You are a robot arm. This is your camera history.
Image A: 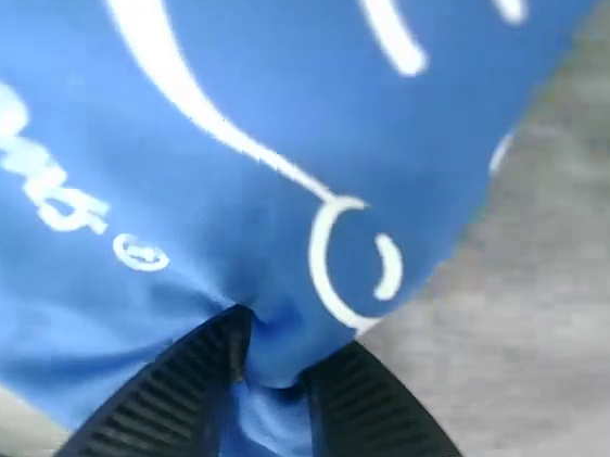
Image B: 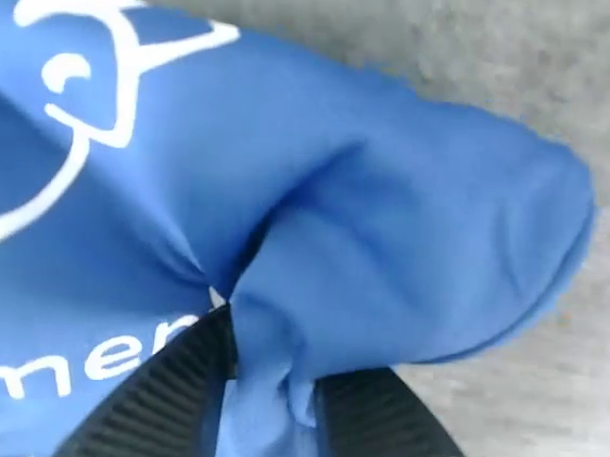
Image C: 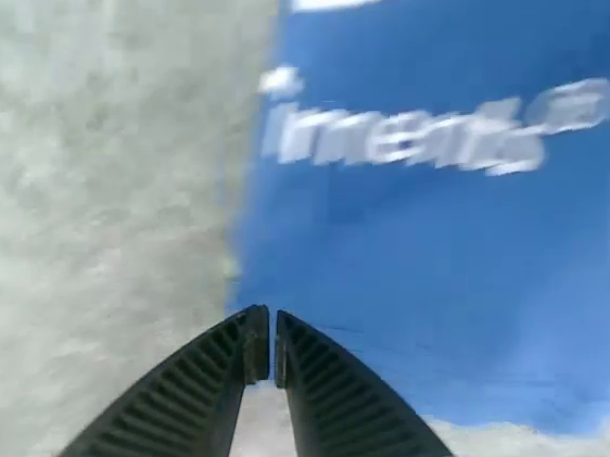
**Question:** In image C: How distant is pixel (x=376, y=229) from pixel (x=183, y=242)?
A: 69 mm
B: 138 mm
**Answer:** A

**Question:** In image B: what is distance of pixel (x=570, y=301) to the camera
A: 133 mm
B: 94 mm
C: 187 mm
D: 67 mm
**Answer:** A

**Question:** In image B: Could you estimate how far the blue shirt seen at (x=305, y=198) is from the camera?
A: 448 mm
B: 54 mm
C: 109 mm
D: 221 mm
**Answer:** C

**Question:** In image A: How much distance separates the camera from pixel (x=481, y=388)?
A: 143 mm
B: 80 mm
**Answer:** A

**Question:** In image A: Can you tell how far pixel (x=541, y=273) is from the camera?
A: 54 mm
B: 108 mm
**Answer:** B

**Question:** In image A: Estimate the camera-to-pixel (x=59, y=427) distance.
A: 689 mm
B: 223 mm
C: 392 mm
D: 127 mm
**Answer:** B

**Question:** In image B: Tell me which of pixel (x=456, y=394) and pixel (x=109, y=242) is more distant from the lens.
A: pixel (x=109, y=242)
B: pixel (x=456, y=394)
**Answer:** B

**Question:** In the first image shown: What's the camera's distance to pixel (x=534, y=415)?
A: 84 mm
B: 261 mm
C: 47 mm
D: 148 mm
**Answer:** D

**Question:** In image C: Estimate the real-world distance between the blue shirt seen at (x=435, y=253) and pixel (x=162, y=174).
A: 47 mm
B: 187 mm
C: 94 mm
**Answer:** C

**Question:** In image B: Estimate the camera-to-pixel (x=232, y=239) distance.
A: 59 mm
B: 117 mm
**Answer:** B

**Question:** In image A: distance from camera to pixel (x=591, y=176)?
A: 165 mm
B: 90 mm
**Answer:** B

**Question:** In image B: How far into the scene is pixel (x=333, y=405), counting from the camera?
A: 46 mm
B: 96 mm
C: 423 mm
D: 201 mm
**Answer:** B

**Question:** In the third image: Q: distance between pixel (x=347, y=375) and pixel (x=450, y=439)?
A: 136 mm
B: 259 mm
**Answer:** A

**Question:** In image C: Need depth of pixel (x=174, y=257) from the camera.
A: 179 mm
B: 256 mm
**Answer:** A

